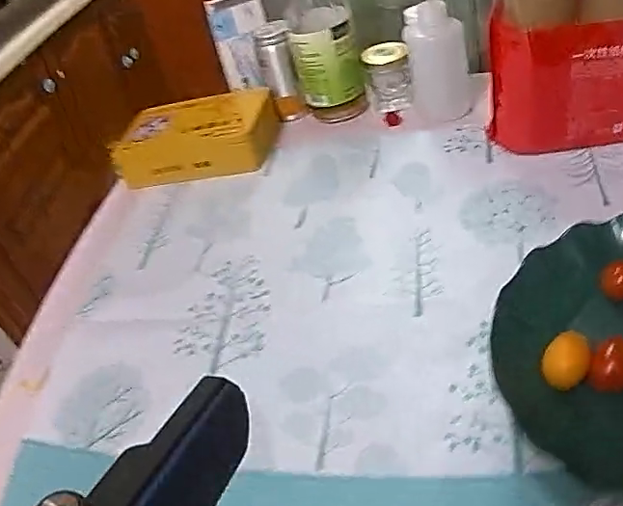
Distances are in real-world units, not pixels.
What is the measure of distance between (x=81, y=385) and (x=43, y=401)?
0.043 m

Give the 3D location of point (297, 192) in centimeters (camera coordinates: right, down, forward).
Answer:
(-1.5, -5.9, 58.7)

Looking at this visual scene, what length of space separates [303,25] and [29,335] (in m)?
0.424

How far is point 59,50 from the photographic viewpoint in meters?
1.525

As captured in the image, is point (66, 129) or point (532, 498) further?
point (66, 129)

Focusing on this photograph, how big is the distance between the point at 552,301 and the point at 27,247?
52.79 inches

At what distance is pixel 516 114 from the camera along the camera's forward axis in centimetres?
50.2

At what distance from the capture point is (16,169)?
137.3 centimetres

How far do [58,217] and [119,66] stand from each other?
0.566m

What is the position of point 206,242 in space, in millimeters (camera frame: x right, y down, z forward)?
(-102, -9, 569)

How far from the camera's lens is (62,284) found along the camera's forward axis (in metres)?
0.590

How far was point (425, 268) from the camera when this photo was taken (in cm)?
46.9

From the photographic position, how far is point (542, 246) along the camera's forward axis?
41.1 centimetres

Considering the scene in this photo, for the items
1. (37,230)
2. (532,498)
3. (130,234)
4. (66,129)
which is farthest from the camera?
(66,129)

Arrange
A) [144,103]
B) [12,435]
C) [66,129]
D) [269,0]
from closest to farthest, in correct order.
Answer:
[12,435] → [269,0] → [66,129] → [144,103]

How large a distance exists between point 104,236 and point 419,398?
0.403 m

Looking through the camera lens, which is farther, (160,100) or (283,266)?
(160,100)

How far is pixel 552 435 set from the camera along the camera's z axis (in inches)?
12.47

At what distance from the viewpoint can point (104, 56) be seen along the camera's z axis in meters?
1.727

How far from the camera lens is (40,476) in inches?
16.69

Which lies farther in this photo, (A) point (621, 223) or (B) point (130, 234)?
(B) point (130, 234)

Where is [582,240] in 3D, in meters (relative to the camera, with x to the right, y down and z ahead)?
(0.201, -0.008, 0.410)

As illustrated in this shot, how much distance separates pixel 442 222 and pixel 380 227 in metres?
0.055
